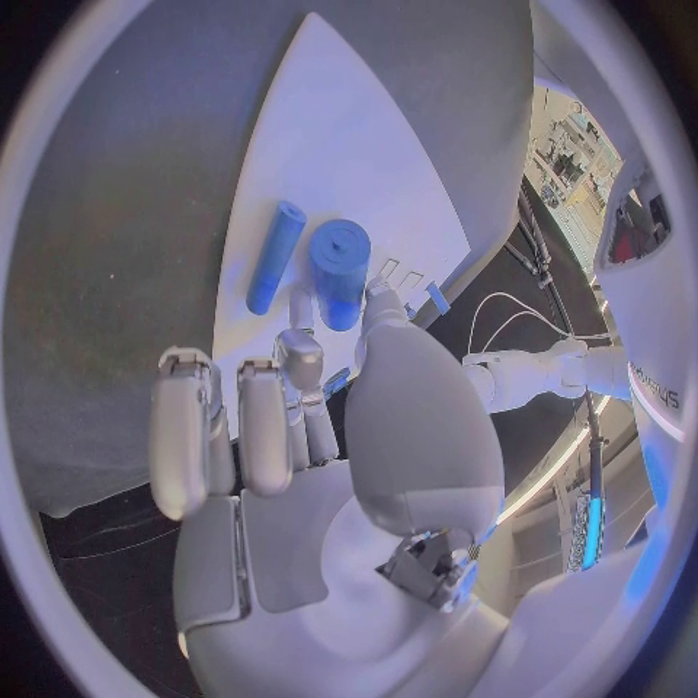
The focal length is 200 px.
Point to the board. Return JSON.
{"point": [364, 131]}
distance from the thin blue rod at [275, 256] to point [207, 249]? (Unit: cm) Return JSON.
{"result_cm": 3.3}
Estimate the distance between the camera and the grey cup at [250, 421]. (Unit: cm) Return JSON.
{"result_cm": null}
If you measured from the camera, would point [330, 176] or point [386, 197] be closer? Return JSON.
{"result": "point [330, 176]"}
